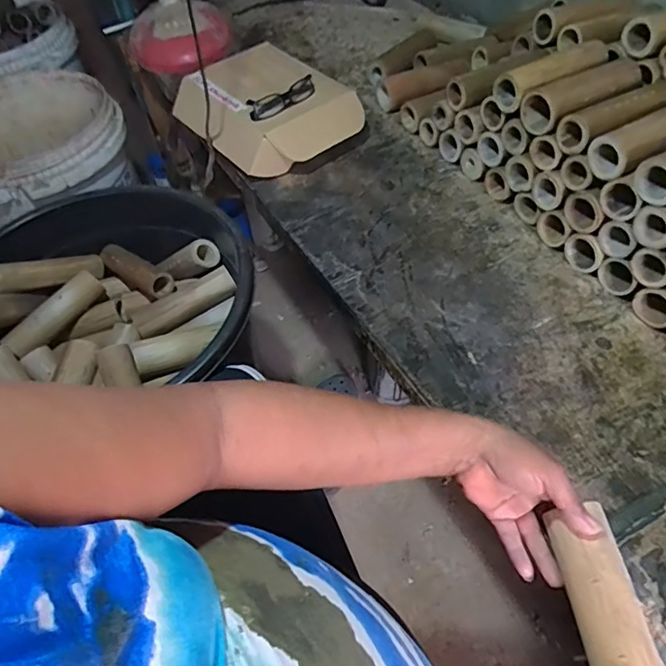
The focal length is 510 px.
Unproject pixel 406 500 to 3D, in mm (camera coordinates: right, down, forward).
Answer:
(152, 347, 1061)

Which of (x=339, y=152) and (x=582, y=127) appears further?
(x=339, y=152)

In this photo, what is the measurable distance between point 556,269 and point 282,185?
1.519 ft

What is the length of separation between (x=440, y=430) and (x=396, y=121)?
71.6 cm

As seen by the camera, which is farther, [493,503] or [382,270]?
[382,270]

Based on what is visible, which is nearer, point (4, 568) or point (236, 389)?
point (4, 568)

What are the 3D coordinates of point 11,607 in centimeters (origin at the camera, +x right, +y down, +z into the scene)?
(-13.0, 11.1, 20.7)

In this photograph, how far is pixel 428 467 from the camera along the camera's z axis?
17.97 inches

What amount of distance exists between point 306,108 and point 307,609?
0.780 meters

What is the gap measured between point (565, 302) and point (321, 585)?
1.740 ft

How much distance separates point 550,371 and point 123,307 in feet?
2.358

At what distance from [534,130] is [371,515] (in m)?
0.765

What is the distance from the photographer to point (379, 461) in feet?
1.471

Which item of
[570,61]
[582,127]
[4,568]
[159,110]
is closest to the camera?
[4,568]

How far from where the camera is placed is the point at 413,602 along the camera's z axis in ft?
3.134

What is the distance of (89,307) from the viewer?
90.4cm

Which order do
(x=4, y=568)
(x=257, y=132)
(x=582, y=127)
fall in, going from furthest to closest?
1. (x=257, y=132)
2. (x=582, y=127)
3. (x=4, y=568)

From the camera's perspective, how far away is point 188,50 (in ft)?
3.635

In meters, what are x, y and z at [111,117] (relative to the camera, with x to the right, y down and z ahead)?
(-0.492, -0.480, 1.137)

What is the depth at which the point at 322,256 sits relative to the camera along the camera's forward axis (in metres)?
0.779

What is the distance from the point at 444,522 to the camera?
1.039 metres

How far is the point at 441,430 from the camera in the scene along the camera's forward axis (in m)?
0.451

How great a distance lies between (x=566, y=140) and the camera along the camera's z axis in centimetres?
69.4
